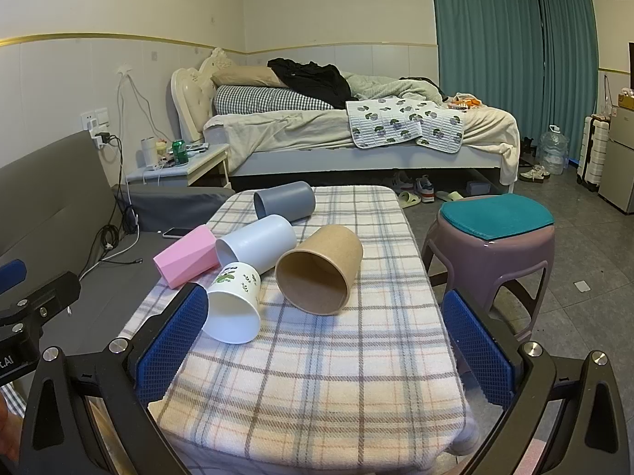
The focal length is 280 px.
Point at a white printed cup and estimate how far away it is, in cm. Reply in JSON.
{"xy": [234, 306], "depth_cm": 26.1}
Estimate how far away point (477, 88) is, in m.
2.732
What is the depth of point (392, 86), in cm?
179.4
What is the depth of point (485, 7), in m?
2.303
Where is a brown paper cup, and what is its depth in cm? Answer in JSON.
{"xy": [320, 270], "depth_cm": 38.1}
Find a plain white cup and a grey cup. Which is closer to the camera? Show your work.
Plain white cup: pixel (258, 242), depth: about 36.4 cm
Grey cup: pixel (286, 200), depth: about 49.8 cm
Depths: 36.4 < 49.8
Closer to the camera: plain white cup
